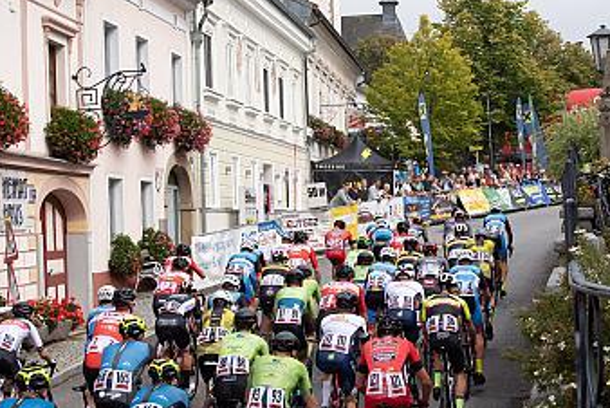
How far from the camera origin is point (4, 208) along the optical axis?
19.0 metres

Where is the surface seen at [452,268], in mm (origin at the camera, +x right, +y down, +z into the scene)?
(1927, 839, 15994)

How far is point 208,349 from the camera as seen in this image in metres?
12.7

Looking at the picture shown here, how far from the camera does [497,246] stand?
68.6 ft

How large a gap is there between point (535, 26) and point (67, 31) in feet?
164

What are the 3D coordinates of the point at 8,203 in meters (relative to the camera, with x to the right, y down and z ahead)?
(-4.54, -0.01, 19.01)

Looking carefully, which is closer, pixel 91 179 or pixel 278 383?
pixel 278 383

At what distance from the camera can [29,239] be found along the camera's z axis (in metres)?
22.2

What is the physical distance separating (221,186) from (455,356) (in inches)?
918

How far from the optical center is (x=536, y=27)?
70940 millimetres

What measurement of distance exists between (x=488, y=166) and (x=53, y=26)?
4125 centimetres

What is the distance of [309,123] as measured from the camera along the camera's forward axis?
52.1 meters

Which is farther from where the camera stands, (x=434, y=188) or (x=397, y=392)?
(x=434, y=188)

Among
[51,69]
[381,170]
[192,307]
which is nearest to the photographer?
[192,307]

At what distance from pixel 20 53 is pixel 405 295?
1074 cm

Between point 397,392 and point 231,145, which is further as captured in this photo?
point 231,145

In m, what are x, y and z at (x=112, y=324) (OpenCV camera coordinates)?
(-2.01, 1.26, 12.96)

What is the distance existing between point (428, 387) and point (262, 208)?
2925 cm

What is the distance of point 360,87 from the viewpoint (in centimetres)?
7600

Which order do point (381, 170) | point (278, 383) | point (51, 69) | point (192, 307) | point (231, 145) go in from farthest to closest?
point (381, 170) > point (231, 145) > point (51, 69) > point (192, 307) > point (278, 383)

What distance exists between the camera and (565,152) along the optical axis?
25541 mm

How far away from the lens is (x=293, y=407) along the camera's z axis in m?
10.6

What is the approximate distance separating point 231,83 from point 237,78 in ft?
2.51
